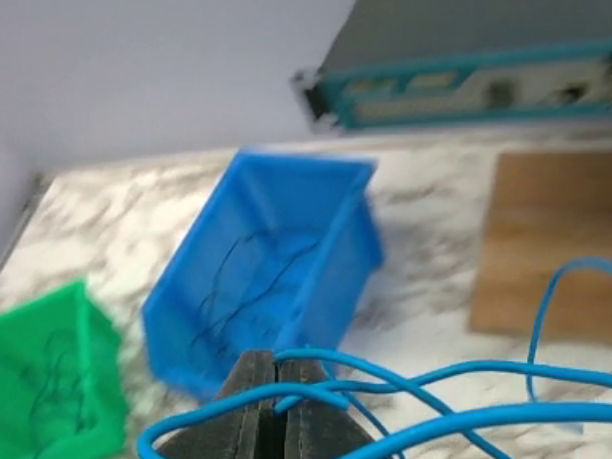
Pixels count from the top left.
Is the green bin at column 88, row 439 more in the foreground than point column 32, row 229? yes
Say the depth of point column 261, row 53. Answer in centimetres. 72 cm
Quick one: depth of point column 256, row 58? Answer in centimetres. 73 cm
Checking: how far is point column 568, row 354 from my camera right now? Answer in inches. 21 in
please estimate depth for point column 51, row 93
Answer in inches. 33 in
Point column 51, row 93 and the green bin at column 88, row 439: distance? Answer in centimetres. 48 cm
